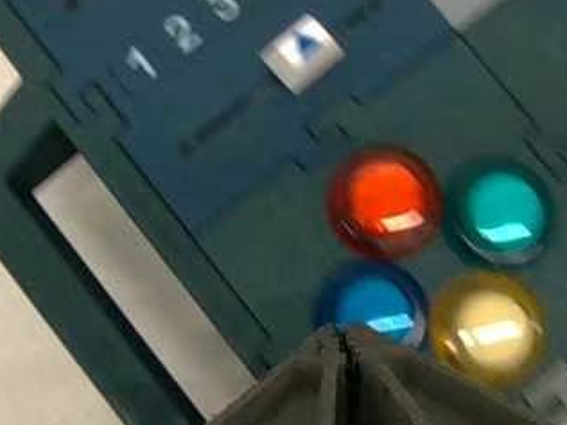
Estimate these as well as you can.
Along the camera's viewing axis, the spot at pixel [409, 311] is 220 mm out.
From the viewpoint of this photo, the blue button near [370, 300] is 219 mm away.
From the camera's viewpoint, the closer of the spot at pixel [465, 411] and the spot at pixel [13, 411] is the spot at pixel [465, 411].
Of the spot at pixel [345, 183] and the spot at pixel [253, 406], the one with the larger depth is the spot at pixel [345, 183].
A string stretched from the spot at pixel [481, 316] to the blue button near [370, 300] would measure 32 mm.
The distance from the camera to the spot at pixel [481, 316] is 218 mm.
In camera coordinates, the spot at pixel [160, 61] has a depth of 236 mm.
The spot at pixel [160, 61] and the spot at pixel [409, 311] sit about 105 mm from each other.
